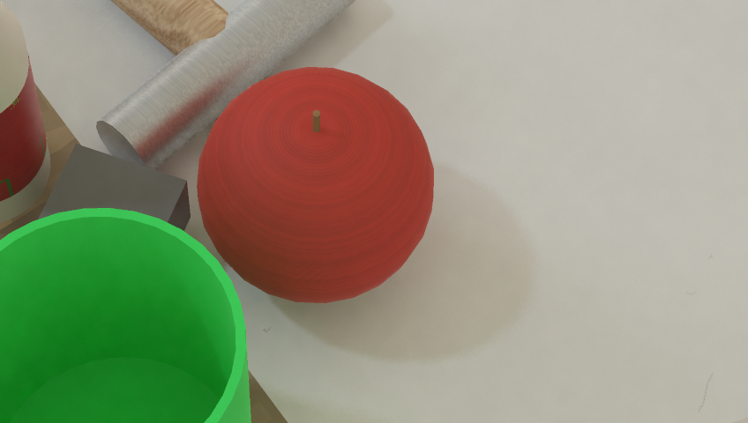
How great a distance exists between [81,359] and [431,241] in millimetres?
133

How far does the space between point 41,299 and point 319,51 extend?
6.88 inches

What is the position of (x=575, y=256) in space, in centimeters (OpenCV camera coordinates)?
(7.3, 1.6, 75.3)

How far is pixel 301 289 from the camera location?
70.1cm

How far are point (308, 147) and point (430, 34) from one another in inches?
5.07

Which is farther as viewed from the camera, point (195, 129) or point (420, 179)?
point (195, 129)

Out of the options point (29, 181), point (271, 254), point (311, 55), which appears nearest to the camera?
point (271, 254)

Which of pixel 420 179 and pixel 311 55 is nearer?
pixel 420 179

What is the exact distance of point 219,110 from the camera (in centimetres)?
76.2

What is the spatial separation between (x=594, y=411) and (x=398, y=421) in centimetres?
6.8

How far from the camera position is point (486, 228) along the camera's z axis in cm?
75.7

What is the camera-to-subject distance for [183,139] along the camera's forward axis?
755 mm

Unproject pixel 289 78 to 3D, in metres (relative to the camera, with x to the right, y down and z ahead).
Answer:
(-0.028, -0.045, 0.704)

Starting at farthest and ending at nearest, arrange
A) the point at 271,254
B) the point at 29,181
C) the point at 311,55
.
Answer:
the point at 311,55
the point at 29,181
the point at 271,254

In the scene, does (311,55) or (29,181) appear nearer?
(29,181)

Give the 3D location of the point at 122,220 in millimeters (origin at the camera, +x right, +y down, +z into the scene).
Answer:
(-77, 3, 635)

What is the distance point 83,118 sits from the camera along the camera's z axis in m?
0.774

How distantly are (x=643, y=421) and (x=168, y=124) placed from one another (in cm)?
19.8

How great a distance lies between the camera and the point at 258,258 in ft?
2.278

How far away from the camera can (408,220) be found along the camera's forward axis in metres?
0.698

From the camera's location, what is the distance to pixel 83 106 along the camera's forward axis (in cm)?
77.7

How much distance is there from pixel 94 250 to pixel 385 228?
0.099 m

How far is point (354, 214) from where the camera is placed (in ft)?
2.245
